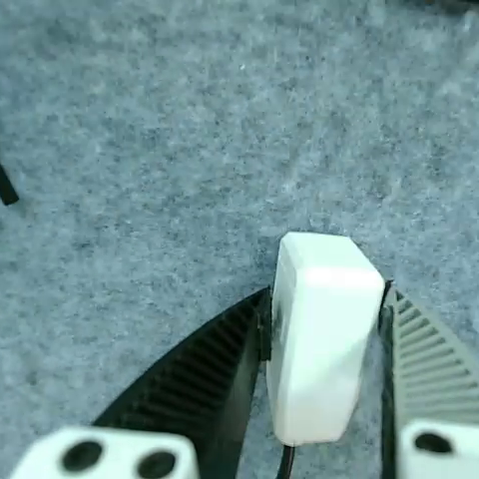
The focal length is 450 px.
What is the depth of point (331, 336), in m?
0.107
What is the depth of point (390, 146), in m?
0.116
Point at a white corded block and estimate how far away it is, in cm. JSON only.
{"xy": [329, 288], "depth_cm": 10.2}
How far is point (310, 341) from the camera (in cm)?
10.7
